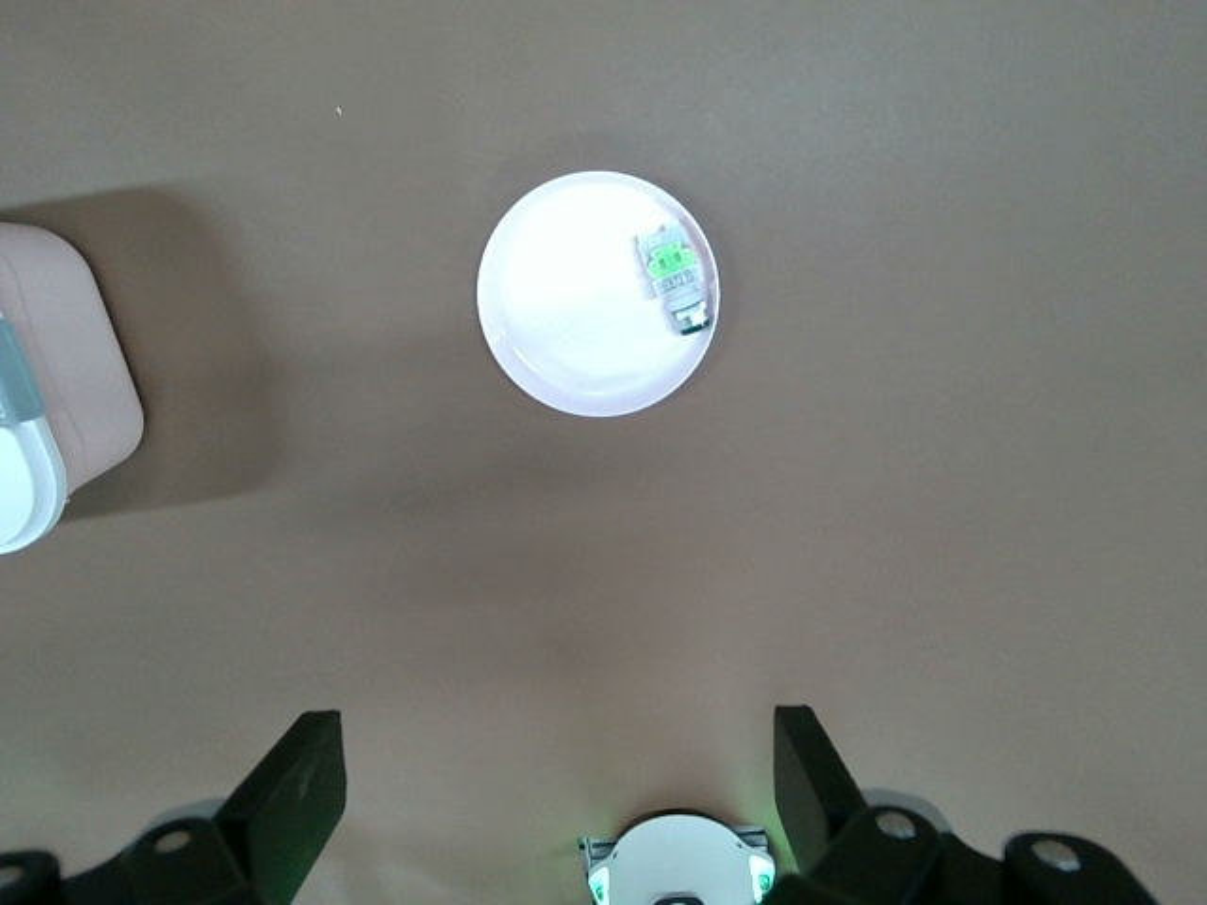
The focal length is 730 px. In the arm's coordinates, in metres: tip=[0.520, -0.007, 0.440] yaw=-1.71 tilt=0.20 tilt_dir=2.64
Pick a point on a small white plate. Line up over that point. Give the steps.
Small white plate: pixel (579, 329)
Where the gripper would land: (626, 365)
Error right in the image ≈ -0.036 m
Error up in the image ≈ 0.029 m
Image right, in the arm's axes = (cos(yaw), sin(yaw)) = (cos(-1.71), sin(-1.71)) = (-0.139, -0.990)
Image up, in the arm's axes = (-sin(yaw), cos(yaw)) = (0.990, -0.139)
Move = error right × image right + error up × image up = -0.036 × (-0.139, -0.990) + 0.029 × (0.990, -0.139) = (0.034, 0.032) m
Goal = tip + move = (0.520, -0.007) + (0.034, 0.032) = (0.554, 0.025) m
Distance to move = √(0.034² + 0.032²) = 0.047 m
Lined up already (within 0.02 m)? 0.047 ≥ 0.02, so no
